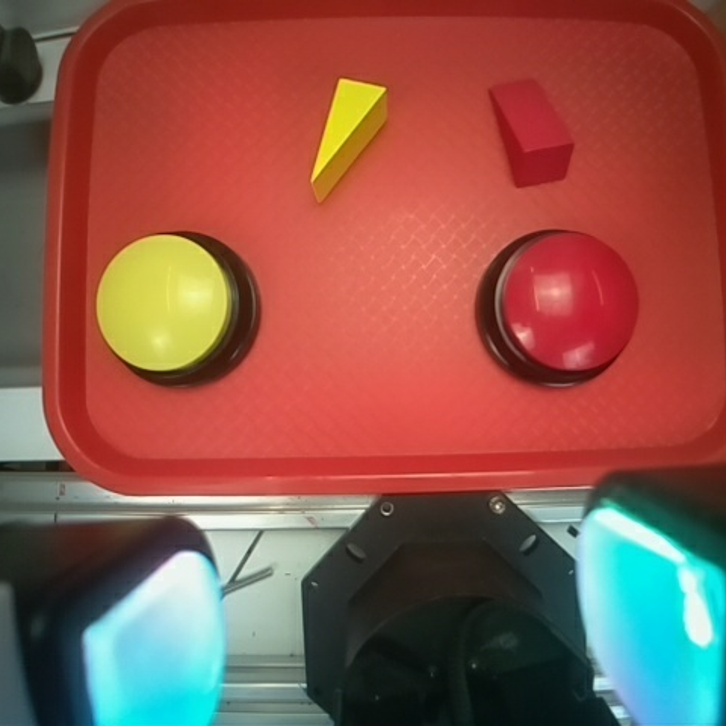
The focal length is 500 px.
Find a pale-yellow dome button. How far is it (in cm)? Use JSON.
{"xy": [165, 303], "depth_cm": 24.7}
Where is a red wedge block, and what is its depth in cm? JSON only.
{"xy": [531, 133], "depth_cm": 26.8}
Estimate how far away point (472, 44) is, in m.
0.291
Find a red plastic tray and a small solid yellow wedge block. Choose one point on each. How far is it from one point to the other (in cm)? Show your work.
Red plastic tray: at (400, 439), depth ≈ 27.8 cm
Small solid yellow wedge block: at (347, 133), depth ≈ 25.7 cm
Offset across the image ≈ 16.4 cm
Depth offset = 27.8 - 25.7 = 2.1 cm
Straight-line distance = √(offset across the image² + depth offset²) = √(16.4² + 2.1²) = 16.5 cm
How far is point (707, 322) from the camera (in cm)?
28.8
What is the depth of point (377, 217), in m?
0.284
